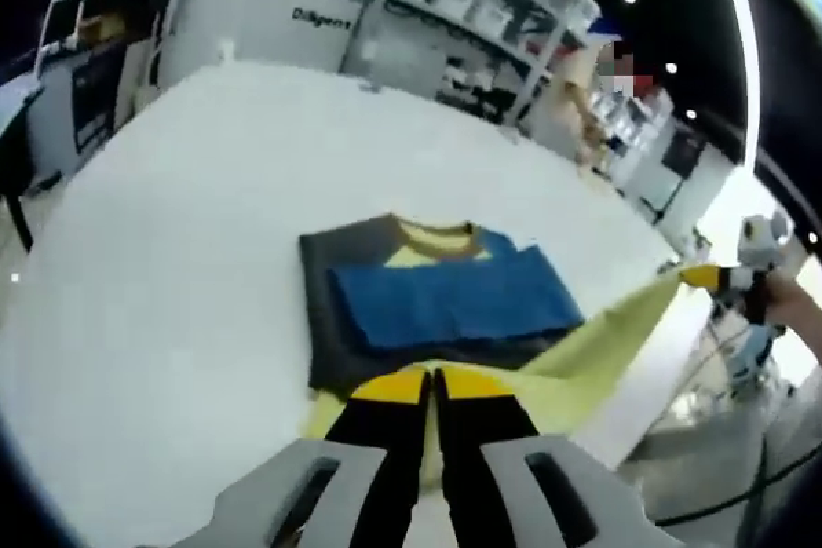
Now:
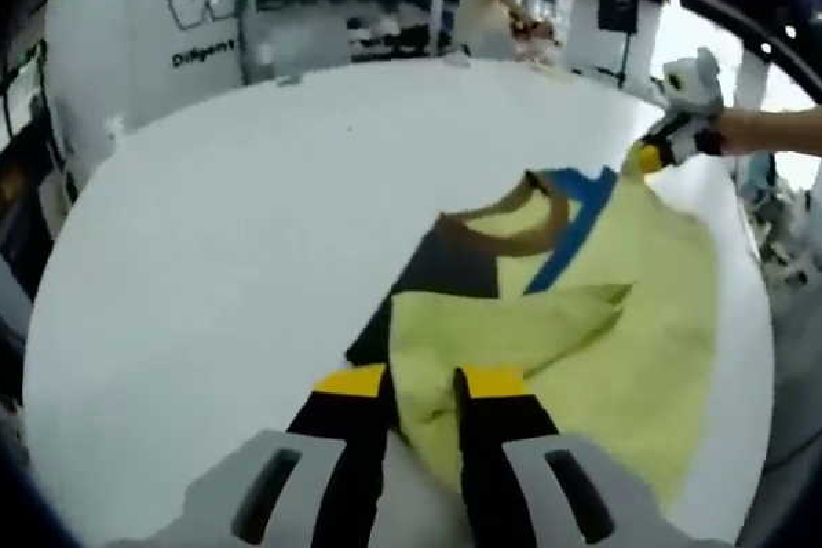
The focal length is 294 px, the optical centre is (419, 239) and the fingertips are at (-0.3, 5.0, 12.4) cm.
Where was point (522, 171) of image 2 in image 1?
[470, 222]
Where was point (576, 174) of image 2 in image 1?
[507, 241]
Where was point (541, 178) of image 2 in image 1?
[474, 229]
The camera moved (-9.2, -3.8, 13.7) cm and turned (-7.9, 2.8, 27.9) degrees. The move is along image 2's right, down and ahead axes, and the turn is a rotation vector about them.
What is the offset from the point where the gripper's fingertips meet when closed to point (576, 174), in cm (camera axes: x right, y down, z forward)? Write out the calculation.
In image 1: (507, 241)
Lens distortion: too large to triangulate
Estimated depth: about 28.2 cm
Right of the camera: about 17.2 cm
Down from the camera: about -7.2 cm
Offset = (right, down, depth) - fingertips = (17.2, -7.2, 28.2) - (-0.3, 5.0, 12.4) = (17.5, -12.2, 15.8) cm
Would closing now pinch that exact spot? no
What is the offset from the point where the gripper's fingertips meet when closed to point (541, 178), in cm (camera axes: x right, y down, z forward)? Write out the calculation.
In image 1: (474, 229)
Lens distortion: too large to triangulate
Estimated depth: about 27.2 cm
Right of the camera: about 12.3 cm
Down from the camera: about -6.2 cm
Offset = (right, down, depth) - fingertips = (12.3, -6.2, 27.2) - (-0.3, 5.0, 12.4) = (12.6, -11.2, 14.8) cm
Would closing now pinch that exact spot? no
